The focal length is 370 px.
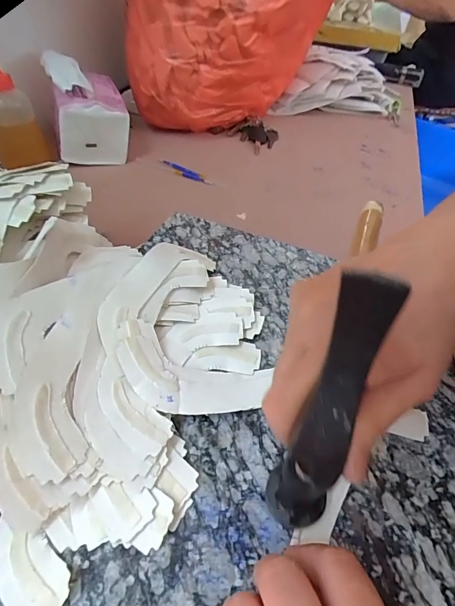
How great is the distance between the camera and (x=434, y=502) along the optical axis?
23.3cm

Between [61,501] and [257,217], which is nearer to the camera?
[61,501]

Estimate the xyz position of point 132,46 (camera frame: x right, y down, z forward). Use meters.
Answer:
(-0.142, -0.381, 0.556)

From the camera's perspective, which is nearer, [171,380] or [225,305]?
[171,380]

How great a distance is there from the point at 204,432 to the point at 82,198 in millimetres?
221

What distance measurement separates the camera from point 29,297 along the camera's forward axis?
22.7cm

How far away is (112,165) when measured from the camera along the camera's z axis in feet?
1.82

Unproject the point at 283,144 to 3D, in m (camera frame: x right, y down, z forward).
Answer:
(0.096, -0.274, 0.647)

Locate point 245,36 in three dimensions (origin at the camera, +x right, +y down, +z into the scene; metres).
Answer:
(0.025, -0.375, 0.526)

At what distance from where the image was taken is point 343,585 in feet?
0.51

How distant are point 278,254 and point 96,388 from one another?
0.752 ft

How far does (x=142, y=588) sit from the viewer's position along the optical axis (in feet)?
0.63

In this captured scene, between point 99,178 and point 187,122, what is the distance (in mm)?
174

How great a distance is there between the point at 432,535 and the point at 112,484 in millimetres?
189

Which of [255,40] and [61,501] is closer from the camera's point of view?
[61,501]

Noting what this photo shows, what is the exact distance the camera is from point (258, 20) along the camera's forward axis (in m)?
0.52

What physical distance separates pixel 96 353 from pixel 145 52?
519 mm

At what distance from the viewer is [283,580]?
0.502 ft

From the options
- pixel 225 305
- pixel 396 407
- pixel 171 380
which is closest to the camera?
pixel 396 407

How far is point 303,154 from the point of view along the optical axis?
24.88 inches

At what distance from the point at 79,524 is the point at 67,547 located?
12 millimetres

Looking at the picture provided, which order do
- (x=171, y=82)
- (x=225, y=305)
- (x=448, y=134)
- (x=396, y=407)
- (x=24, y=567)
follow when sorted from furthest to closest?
1. (x=448, y=134)
2. (x=171, y=82)
3. (x=225, y=305)
4. (x=24, y=567)
5. (x=396, y=407)

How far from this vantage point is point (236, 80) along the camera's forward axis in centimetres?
57.6
